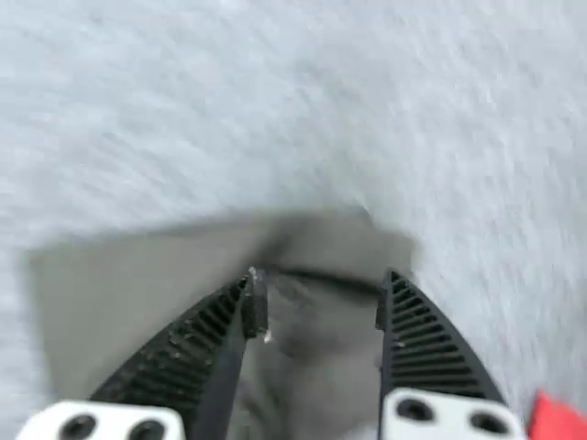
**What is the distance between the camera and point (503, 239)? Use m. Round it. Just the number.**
0.29

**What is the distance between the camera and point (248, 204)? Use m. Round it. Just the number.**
0.24

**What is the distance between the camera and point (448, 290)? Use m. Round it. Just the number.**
0.27

